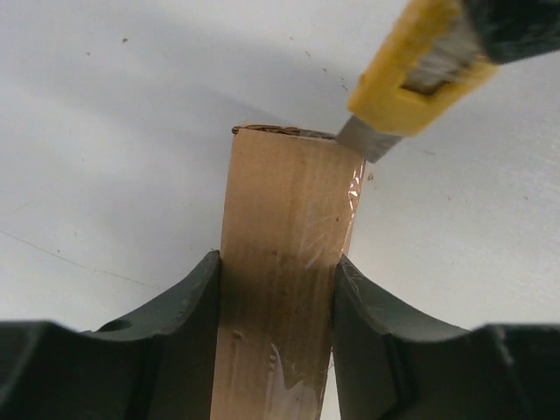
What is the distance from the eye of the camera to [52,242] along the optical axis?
27.0 centimetres

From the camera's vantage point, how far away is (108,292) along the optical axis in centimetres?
26.6

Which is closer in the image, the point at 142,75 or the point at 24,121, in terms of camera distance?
the point at 142,75

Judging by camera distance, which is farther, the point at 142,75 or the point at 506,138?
the point at 142,75

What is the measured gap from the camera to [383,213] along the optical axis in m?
0.210

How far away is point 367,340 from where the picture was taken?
78 millimetres

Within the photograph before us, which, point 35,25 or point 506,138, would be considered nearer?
point 506,138

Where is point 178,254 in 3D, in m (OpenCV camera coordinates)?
(-0.076, 0.030, 0.247)

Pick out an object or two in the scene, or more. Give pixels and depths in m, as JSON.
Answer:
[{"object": "box", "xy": [284, 210], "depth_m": 0.129}]

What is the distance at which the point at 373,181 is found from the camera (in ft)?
0.684

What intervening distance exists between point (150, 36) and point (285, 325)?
0.206 meters

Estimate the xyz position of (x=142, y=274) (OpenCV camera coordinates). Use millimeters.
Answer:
(-106, 46, 256)

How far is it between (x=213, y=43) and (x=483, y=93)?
0.537 feet

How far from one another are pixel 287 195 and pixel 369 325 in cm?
6.4

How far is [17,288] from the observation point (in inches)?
11.27

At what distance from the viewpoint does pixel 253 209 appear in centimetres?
13.2

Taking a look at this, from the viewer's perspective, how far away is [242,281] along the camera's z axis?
0.135 meters

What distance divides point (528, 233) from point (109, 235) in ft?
0.916
